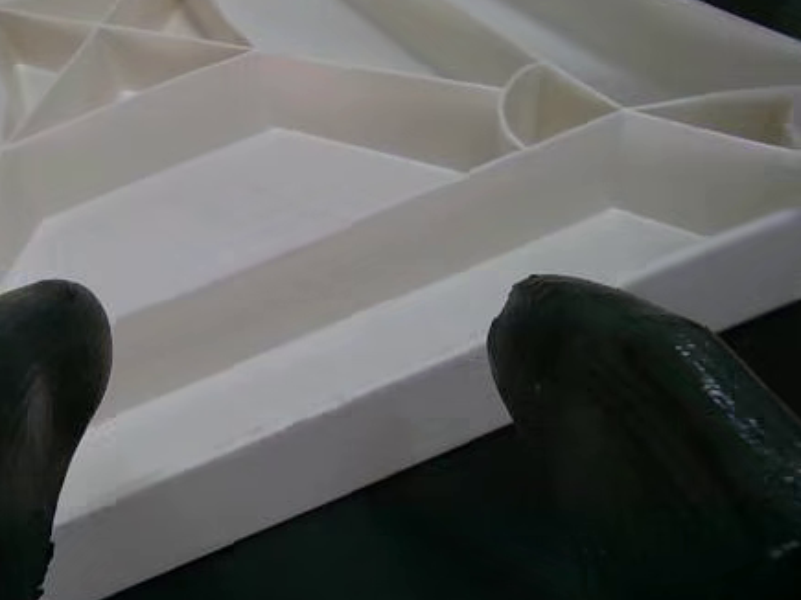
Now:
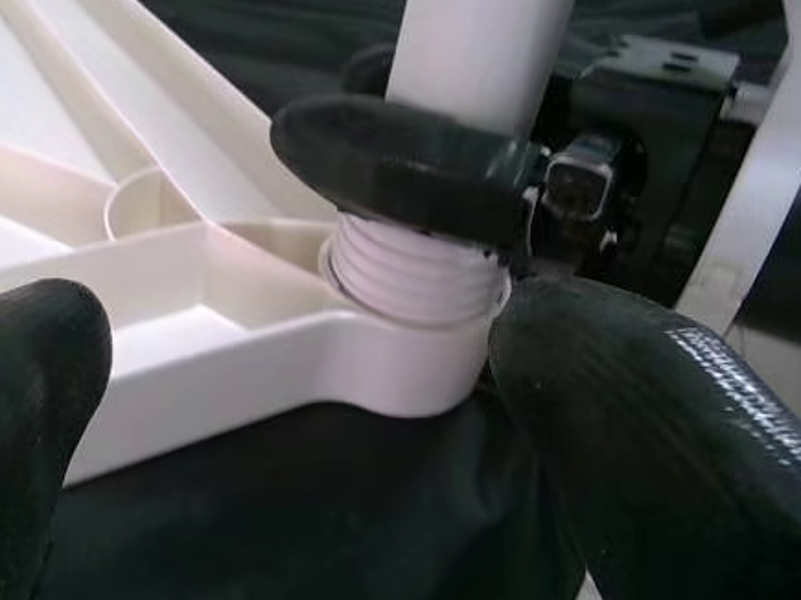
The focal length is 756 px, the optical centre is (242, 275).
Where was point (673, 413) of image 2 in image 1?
on the gripper
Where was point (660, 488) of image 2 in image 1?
on the gripper
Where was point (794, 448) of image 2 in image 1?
on the gripper
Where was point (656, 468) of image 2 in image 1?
on the gripper
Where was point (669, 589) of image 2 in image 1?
on the gripper
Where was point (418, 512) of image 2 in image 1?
out of view
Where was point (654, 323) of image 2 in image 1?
on the gripper
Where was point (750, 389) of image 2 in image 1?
on the gripper
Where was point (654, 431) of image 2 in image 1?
on the gripper
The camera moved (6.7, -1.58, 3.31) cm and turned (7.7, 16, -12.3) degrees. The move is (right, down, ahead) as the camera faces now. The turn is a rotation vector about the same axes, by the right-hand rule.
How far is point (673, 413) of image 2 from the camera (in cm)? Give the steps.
In image 1: it moves with the camera, so can't triangulate
Depth by eye ≈ 6.6 cm
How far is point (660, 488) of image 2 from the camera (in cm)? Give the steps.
In image 1: it moves with the camera, so can't triangulate
Depth by eye ≈ 6.7 cm
